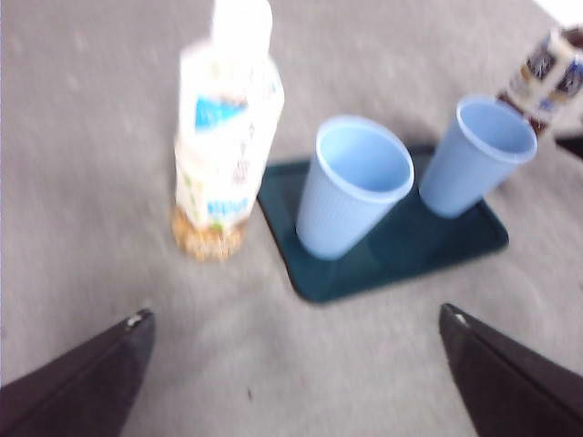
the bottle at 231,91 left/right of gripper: left
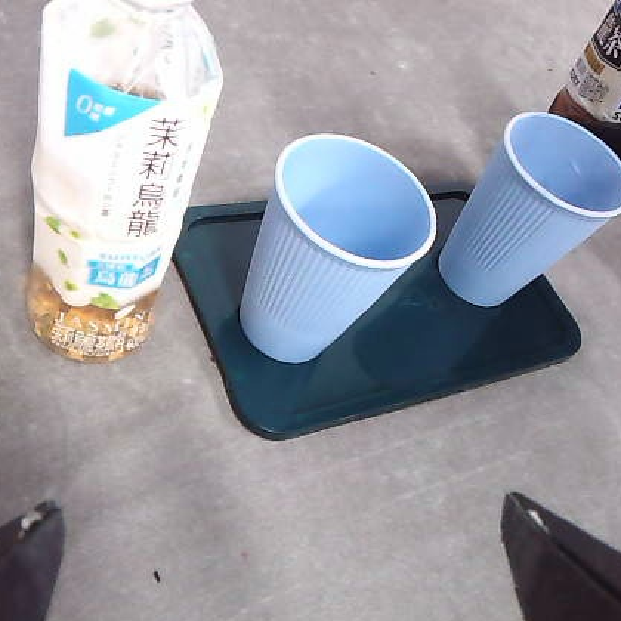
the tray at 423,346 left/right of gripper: right
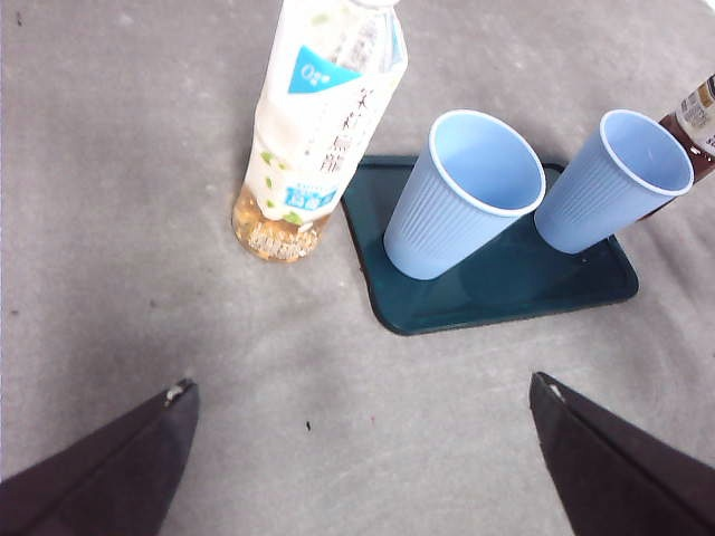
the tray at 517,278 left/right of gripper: right
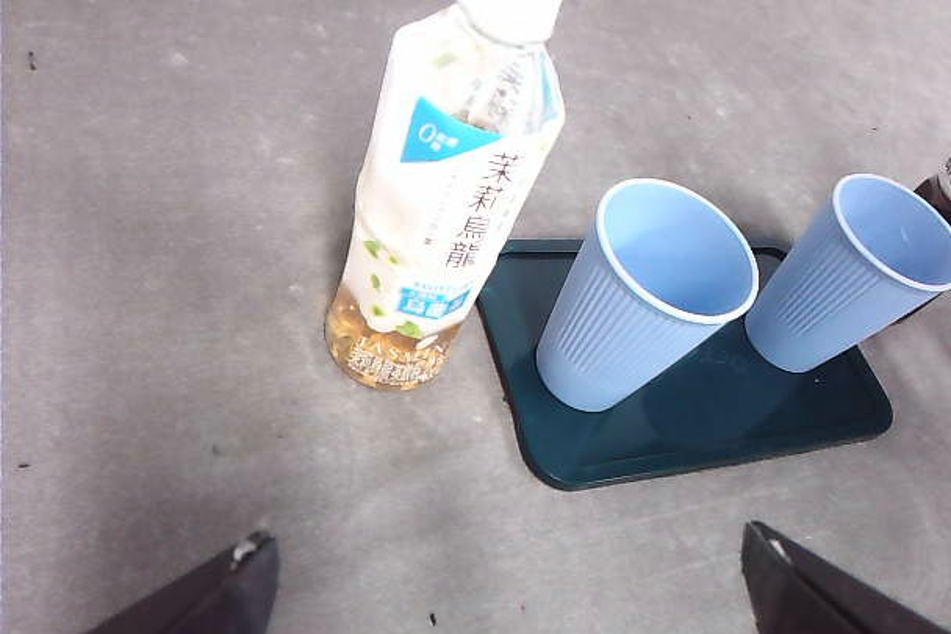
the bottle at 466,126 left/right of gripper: left
